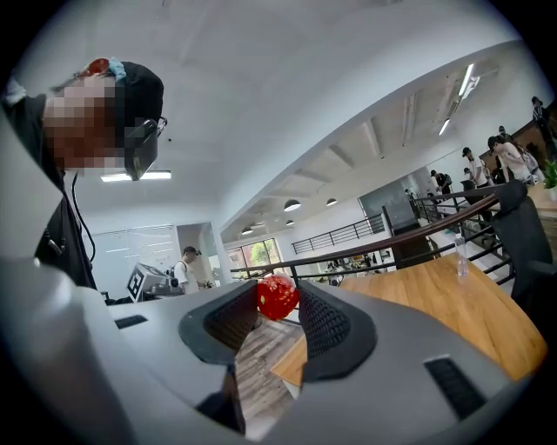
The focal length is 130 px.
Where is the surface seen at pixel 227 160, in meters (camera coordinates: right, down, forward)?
(-0.922, -1.109, 2.159)

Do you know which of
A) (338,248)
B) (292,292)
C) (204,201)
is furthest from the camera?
(338,248)

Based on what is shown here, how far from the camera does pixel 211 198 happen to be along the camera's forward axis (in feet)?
8.631

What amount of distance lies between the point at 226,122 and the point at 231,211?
1384 millimetres

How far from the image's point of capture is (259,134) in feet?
4.727

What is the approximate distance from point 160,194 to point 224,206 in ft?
4.524

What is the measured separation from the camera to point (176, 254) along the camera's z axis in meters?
1.984

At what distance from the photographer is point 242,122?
1634 millimetres

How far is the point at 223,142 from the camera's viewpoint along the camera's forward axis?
1883 millimetres

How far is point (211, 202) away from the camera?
2.629 m

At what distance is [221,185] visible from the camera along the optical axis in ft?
7.902

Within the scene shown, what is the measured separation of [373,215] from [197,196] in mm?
5343

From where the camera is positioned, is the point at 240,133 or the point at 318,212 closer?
the point at 240,133

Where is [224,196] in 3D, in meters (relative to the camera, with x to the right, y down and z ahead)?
(-1.001, -0.468, 2.326)

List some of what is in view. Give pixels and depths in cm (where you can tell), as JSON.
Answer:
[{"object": "dark railing", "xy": [383, 247]}, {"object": "clear bottle", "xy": [462, 256]}, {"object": "strawberry", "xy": [278, 296], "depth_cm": 9.7}]

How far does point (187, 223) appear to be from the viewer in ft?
7.365

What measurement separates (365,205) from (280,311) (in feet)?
17.341

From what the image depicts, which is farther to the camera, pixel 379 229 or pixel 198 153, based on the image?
pixel 379 229
